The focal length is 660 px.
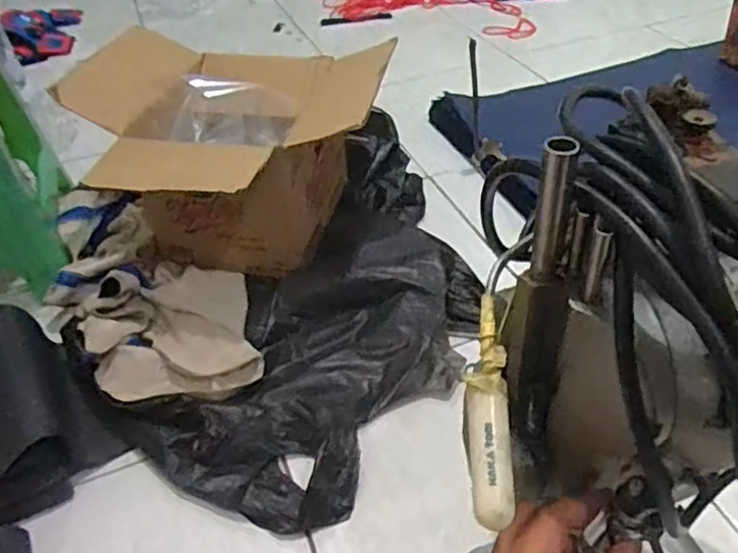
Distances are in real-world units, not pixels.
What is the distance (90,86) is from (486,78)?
88.5 cm

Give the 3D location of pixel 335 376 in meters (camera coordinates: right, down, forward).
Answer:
(-0.042, 0.128, 0.854)

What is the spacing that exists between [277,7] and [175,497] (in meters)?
1.571

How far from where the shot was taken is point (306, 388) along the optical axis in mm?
842

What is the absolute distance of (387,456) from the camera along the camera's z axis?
0.758 m

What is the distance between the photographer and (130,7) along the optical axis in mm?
2128

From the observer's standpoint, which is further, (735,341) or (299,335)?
(299,335)

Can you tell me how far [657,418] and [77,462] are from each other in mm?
672

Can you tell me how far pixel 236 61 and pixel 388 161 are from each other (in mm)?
291

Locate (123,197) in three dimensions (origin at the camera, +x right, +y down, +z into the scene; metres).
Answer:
(-0.408, -0.133, 1.113)

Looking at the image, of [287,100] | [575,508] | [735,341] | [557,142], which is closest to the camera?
[735,341]

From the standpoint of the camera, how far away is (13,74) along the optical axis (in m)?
1.576

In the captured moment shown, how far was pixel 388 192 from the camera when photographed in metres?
1.067

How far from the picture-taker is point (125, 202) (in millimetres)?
1110

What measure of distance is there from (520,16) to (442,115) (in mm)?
639

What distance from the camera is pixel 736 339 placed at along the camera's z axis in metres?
0.260

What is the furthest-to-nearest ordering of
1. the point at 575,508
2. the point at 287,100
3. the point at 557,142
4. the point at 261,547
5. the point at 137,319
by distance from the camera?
the point at 287,100 > the point at 137,319 > the point at 261,547 > the point at 575,508 > the point at 557,142

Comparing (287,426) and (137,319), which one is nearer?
(287,426)

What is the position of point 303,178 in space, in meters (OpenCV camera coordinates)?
(-0.096, -0.143, 0.963)

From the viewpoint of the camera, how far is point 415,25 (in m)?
1.777

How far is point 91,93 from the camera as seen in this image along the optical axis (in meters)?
0.894

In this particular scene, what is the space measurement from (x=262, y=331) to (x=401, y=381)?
201mm

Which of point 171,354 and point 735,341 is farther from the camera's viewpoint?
point 171,354
